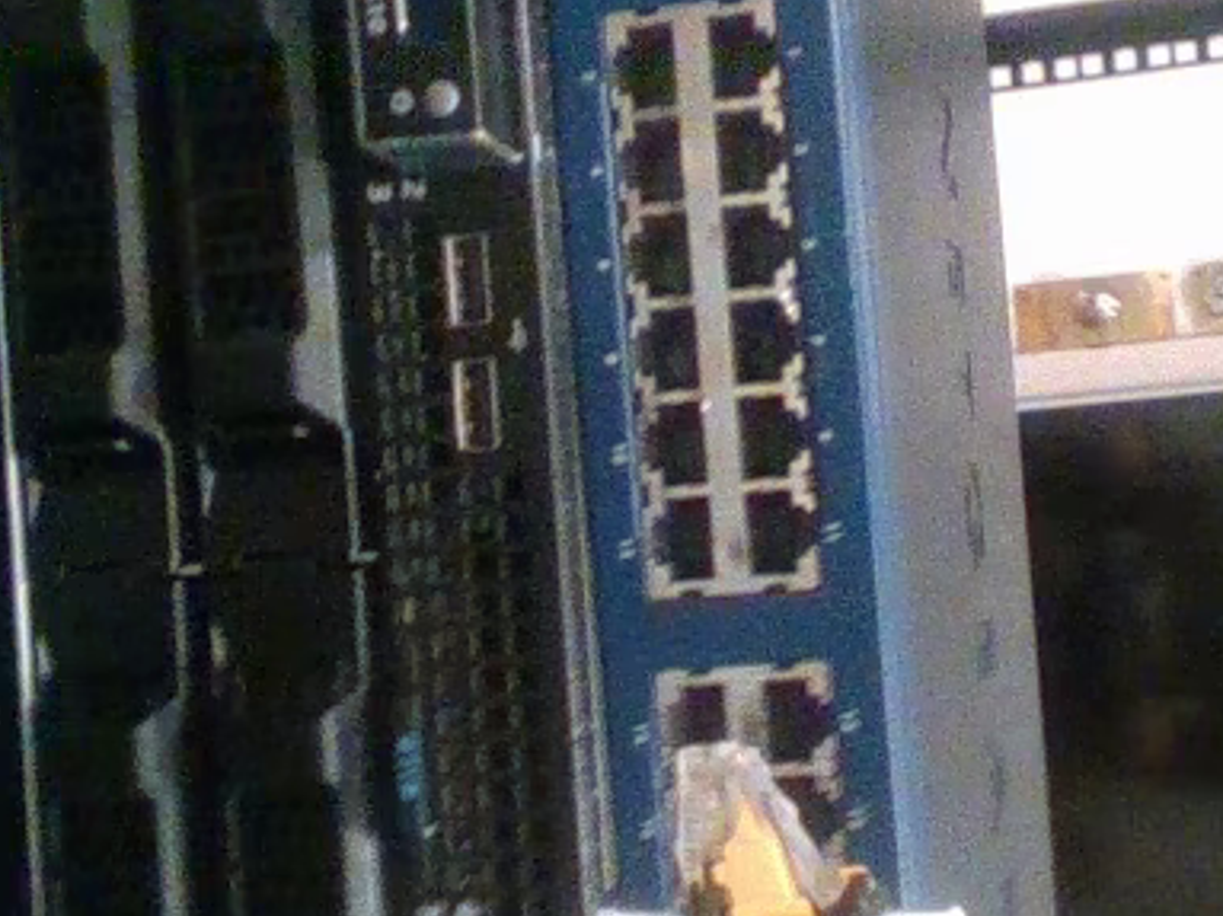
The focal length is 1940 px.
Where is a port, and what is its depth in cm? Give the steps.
Position in the image: (474, 378)
Endpoints: (474, 358), (479, 451)
Apparent size = sqrt((479 - 474)^2 + (451 - 358)^2) = 93 px
True size ≈ 1.4 cm
Depth = focal length * true size / apparent size = 1940 * 1.4 / 93 = 29.2 cm
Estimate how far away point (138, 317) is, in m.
0.29
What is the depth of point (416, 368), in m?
0.29
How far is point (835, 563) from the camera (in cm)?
28.4
